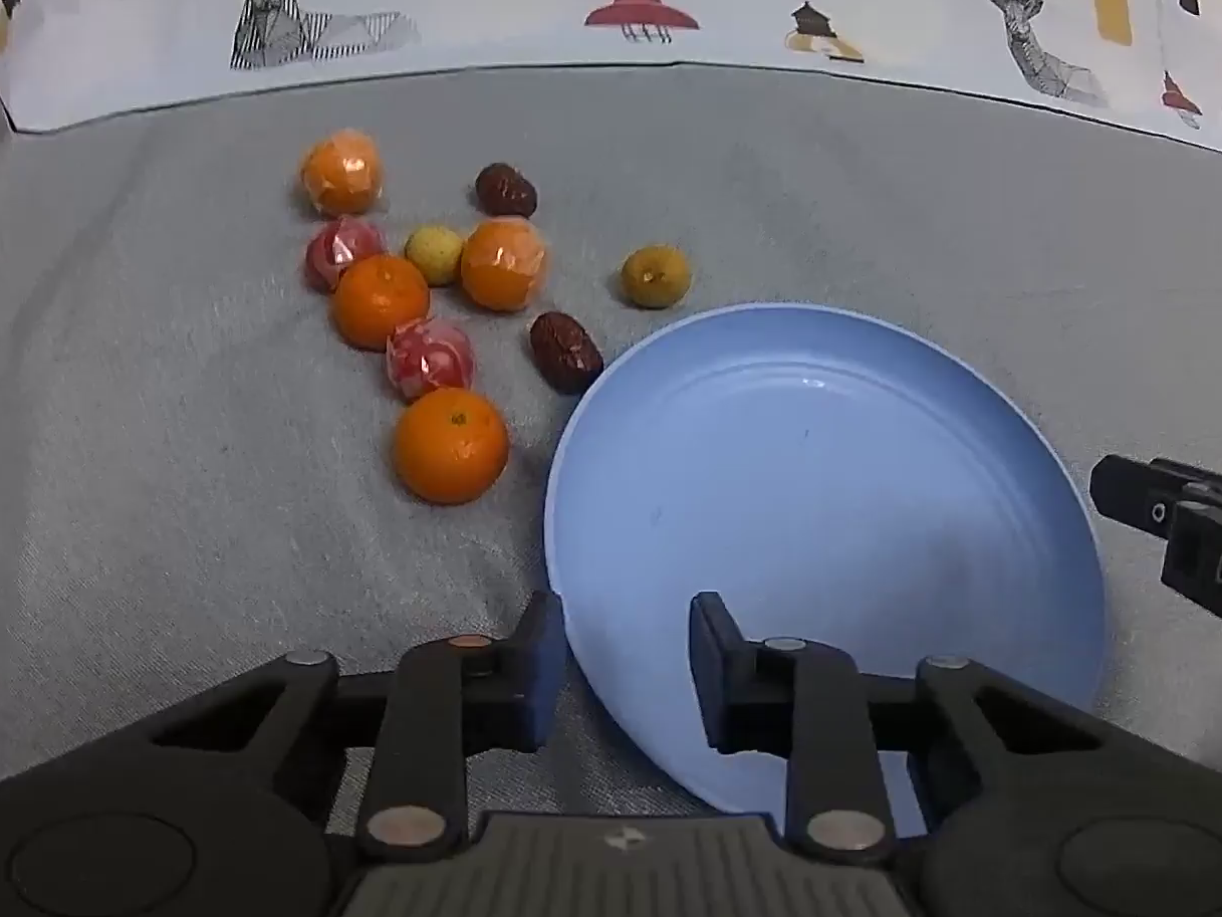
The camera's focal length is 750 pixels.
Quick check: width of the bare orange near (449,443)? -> About 3.9 centimeters.
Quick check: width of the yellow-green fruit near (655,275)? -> That'd be about 2.9 centimeters.
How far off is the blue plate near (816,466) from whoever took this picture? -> Close to 26.2 centimeters.
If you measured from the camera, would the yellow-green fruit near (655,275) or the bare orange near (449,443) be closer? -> Pretty sure it's the bare orange.
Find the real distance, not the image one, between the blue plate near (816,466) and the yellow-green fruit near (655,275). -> Looks like 10.4 centimeters.
